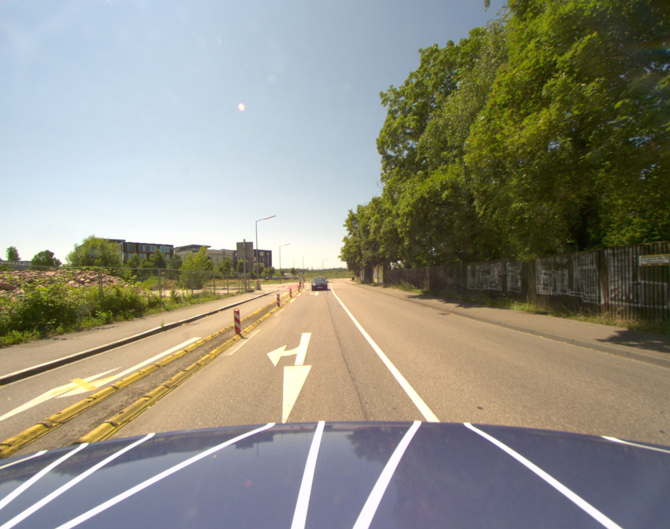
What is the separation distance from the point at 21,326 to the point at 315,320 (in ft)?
27.7

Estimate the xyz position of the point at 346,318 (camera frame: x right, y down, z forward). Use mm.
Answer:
(447, 2120, 11077)

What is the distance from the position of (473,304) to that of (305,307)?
8.22m

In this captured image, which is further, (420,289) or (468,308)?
(420,289)

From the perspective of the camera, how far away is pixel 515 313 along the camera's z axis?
10.5 meters

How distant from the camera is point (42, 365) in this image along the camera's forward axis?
5353 mm

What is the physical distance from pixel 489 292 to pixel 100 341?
14839 mm

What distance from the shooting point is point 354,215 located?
148 feet

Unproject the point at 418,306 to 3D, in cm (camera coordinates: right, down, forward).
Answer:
(425, 217, 1466)

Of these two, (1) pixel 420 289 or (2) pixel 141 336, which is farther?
(1) pixel 420 289

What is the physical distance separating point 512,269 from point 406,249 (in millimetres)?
5922

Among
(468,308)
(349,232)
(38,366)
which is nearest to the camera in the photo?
(38,366)

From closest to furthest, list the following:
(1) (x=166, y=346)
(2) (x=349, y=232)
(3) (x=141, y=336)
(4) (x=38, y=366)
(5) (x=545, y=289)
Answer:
1. (4) (x=38, y=366)
2. (1) (x=166, y=346)
3. (3) (x=141, y=336)
4. (5) (x=545, y=289)
5. (2) (x=349, y=232)

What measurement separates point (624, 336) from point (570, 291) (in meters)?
2.46

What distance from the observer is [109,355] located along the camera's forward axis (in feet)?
21.3

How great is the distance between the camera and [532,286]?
423 inches

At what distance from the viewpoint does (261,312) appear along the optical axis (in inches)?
523

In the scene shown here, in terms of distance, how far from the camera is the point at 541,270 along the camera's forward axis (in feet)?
33.9

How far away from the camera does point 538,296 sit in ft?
34.1

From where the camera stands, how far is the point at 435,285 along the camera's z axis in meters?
19.7

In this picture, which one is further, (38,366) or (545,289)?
(545,289)

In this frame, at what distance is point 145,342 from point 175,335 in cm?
91

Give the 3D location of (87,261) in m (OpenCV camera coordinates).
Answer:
(-39.45, -0.49, 43.39)
